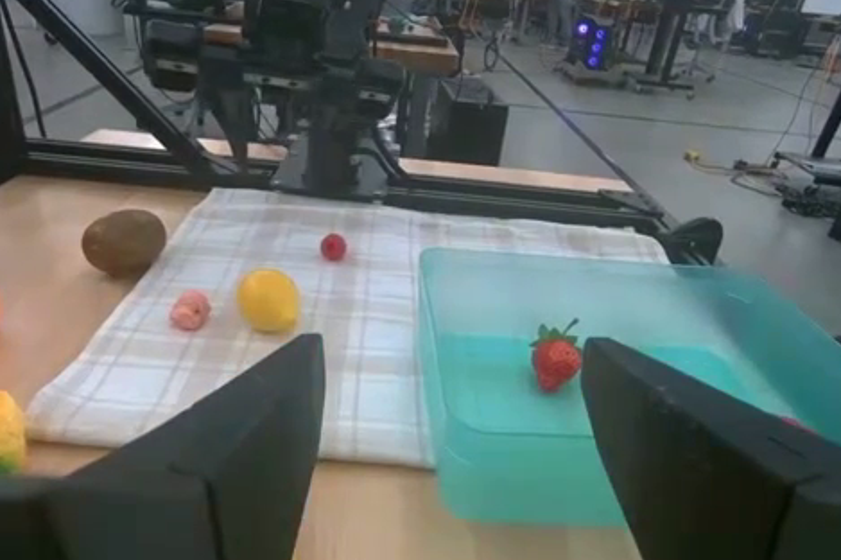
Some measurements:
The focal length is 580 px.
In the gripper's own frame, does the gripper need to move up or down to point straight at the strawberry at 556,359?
down

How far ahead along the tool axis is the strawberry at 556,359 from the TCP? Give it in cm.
approximately 24cm

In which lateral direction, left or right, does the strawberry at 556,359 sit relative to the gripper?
right

